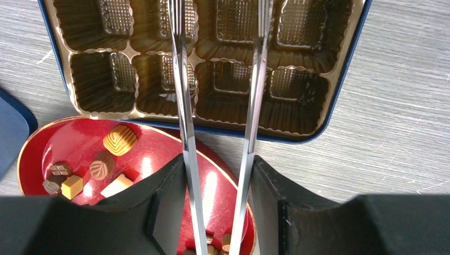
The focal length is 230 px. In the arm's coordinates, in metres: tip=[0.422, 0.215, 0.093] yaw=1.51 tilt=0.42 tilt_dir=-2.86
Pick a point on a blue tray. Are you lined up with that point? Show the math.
Blue tray: at (225, 132)
Going straight down, the gripper lands at: (231, 112)
Error right in the picture ≈ 0.003 m
Error up in the picture ≈ 0.008 m (as if seen from straight overhead; perspective puts the point's pixel below the landing spot)
Picture right, in the arm's axes = (cos(yaw), sin(yaw)) = (cos(1.51), sin(1.51)) = (0.061, 0.998)
Picture up, in the arm's axes = (-sin(yaw), cos(yaw)) = (-0.998, 0.061)
Move = error right × picture right + error up × picture up = 0.003 × (0.061, 0.998) + 0.008 × (-0.998, 0.061) = (-0.008, 0.003) m
New position = tip + move = (0.422, 0.215) + (-0.008, 0.003) = (0.414, 0.218) m
Length of the move = √((-0.008)² + 0.003²) = 0.009 m
Lined up (within 0.02 m)? 0.009 < 0.02, so yes
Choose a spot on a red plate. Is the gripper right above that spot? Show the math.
Red plate: at (68, 141)
Going straight down, the gripper lands at: (231, 112)
Error right in the picture ≈ -0.190 m
Error up in the picture ≈ -0.048 m
Picture right, in the arm's axes = (cos(yaw), sin(yaw)) = (cos(1.51), sin(1.51)) = (0.061, 0.998)
Picture up, in the arm's axes = (-sin(yaw), cos(yaw)) = (-0.998, 0.061)
Move = error right × picture right + error up × picture up = -0.190 × (0.061, 0.998) + (-0.048) × (-0.998, 0.061) = (0.036, -0.193) m
New position = tip + move = (0.422, 0.215) + (0.036, -0.193) = (0.458, 0.022) m
Length of the move = √(0.036² + (-0.193)²) = 0.196 m
Lined up (within 0.02 m)? 0.196 ≥ 0.02, so no
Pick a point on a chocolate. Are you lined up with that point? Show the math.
Chocolate: at (102, 164)
Going straight down, the gripper lands at: (231, 112)
Error right in the picture ≈ -0.143 m
Error up in the picture ≈ -0.067 m
Picture right, in the arm's axes = (cos(yaw), sin(yaw)) = (cos(1.51), sin(1.51)) = (0.061, 0.998)
Picture up, in the arm's axes = (-sin(yaw), cos(yaw)) = (-0.998, 0.061)
Move = error right × picture right + error up × picture up = -0.143 × (0.061, 0.998) + (-0.067) × (-0.998, 0.061) = (0.058, -0.147) m
New position = tip + move = (0.422, 0.215) + (0.058, -0.147) = (0.480, 0.068) m
Length of the move = √(0.058² + (-0.147)²) = 0.158 m
Lined up (within 0.02 m)? 0.158 ≥ 0.02, so no
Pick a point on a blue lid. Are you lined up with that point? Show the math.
Blue lid: at (17, 119)
Going straight down, the gripper lands at: (231, 112)
Error right in the picture ≈ -0.247 m
Error up in the picture ≈ -0.023 m
Picture right, in the arm's axes = (cos(yaw), sin(yaw)) = (cos(1.51), sin(1.51)) = (0.061, 0.998)
Picture up, in the arm's axes = (-sin(yaw), cos(yaw)) = (-0.998, 0.061)
Move = error right × picture right + error up × picture up = -0.247 × (0.061, 0.998) + (-0.023) × (-0.998, 0.061) = (0.008, -0.248) m
New position = tip + move = (0.422, 0.215) + (0.008, -0.248) = (0.430, -0.033) m
Length of the move = √(0.008² + (-0.248)²) = 0.248 m
Lined up (within 0.02 m)? 0.248 ≥ 0.02, so no
